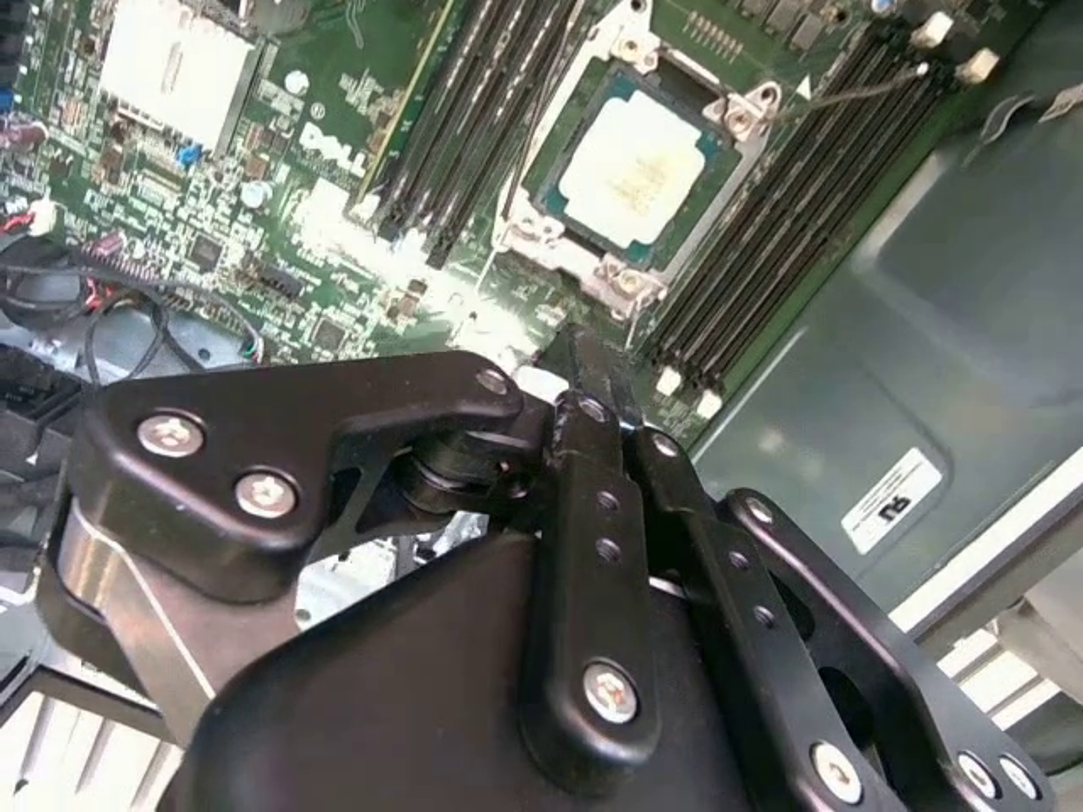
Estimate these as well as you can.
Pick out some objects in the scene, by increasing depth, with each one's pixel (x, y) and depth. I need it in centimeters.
- black memory slot: [450, 87]; 23.9 cm
- black memory slot: [877, 148]; 24.5 cm
- black memory slot: [494, 142]; 24.8 cm
- black memory slot: [774, 217]; 25.7 cm
- green motherboard: [359, 178]; 25.9 cm
- black cable: [159, 317]; 28.3 cm

